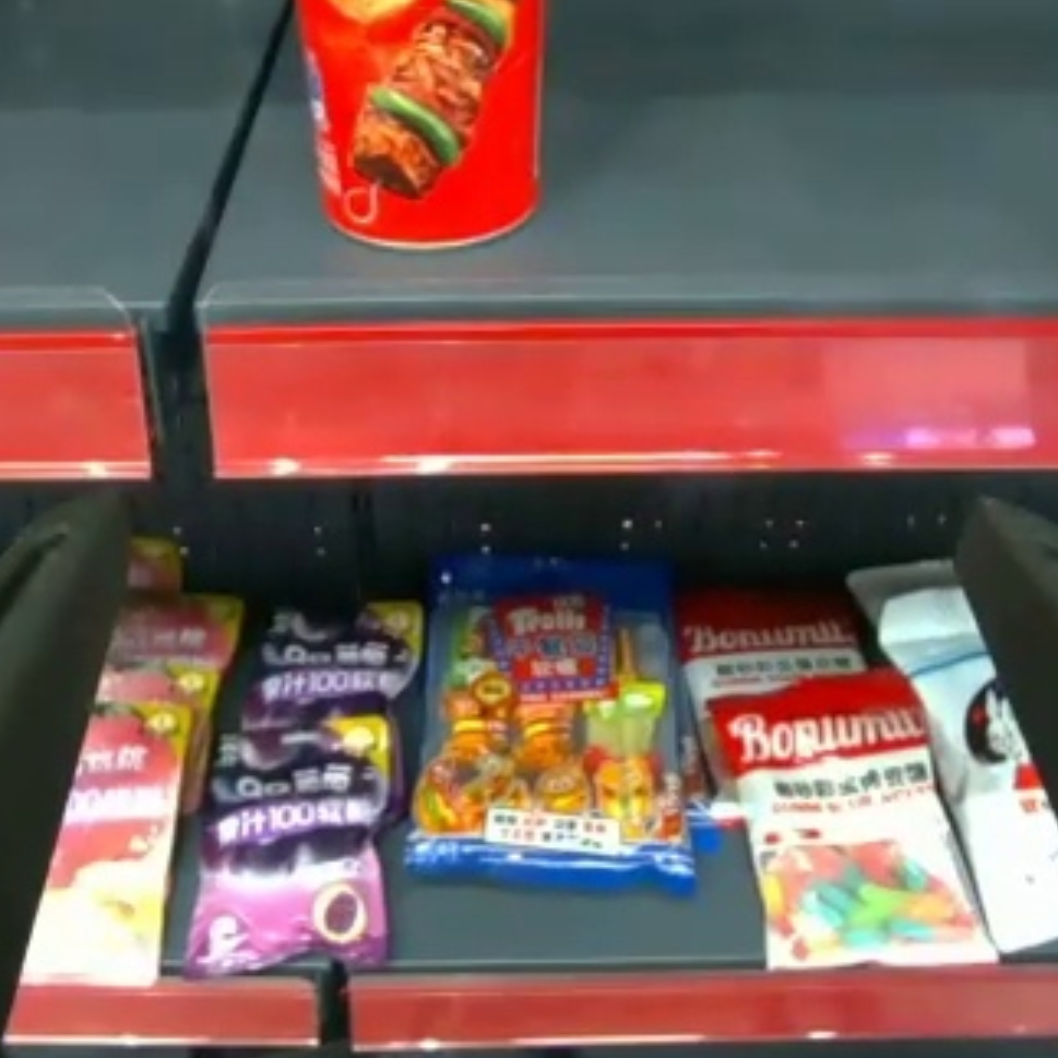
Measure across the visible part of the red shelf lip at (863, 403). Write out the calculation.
Physical size ≈ 4.7 cm
Opposite edges: (862, 320), (864, 471)
Size in the image = √((864 − 862)² + (471 − 320)²) = 151 px
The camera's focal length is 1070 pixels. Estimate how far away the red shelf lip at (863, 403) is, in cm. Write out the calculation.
Depth = focal length × physical size ÷ size in the image = 1070 × 4.7 ÷ 151 = 33.3 cm
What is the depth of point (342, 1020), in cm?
57.5
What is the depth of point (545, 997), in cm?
56.8
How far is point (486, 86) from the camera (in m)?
0.304
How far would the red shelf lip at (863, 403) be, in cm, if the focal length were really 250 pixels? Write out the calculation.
Depth = focal length × physical size ÷ size in the image = 250 × 4.7 ÷ 151 = 7.8 cm
